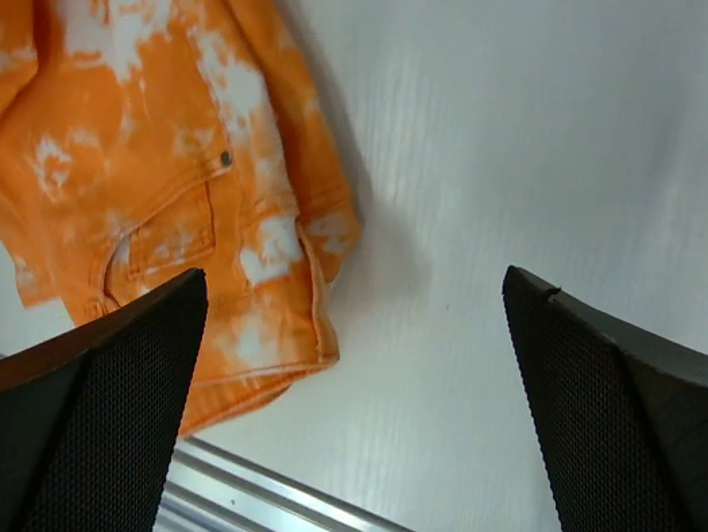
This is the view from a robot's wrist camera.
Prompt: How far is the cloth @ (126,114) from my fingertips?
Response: 19.6 centimetres.

